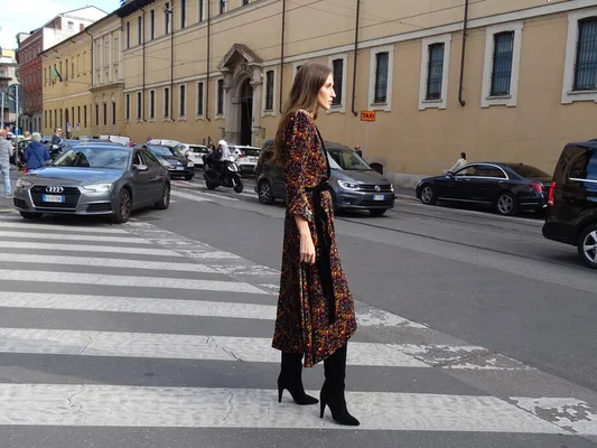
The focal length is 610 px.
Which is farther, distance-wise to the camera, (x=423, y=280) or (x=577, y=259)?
(x=577, y=259)

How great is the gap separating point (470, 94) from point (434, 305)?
1932 centimetres

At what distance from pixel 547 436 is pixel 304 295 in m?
1.64

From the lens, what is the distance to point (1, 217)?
476 inches

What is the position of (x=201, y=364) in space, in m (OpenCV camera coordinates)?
(-0.71, 1.02, 4.48)

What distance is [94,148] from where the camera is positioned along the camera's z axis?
12.8m

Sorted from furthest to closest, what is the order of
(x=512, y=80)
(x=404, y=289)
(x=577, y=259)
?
(x=512, y=80) → (x=577, y=259) → (x=404, y=289)

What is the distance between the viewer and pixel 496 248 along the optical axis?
1076cm

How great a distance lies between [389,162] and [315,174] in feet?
83.8

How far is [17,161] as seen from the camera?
2710 cm

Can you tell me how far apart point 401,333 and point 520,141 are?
1843cm

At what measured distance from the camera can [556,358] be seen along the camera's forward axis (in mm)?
4894

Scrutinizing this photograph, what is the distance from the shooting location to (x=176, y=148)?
2883 cm

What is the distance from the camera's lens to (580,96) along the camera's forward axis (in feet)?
65.2

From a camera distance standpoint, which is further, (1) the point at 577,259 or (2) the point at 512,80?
(2) the point at 512,80

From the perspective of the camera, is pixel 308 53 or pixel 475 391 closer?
pixel 475 391

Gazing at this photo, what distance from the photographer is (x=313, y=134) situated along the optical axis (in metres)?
3.33

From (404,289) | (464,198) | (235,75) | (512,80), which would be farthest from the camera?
(235,75)

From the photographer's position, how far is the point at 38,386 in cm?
395

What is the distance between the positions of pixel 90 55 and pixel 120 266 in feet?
212

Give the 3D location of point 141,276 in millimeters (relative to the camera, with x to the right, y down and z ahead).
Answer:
(-1882, 625, 7401)

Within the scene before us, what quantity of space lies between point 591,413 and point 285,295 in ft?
6.94

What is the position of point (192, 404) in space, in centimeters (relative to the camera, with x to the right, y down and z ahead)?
(-65, 111, 378)
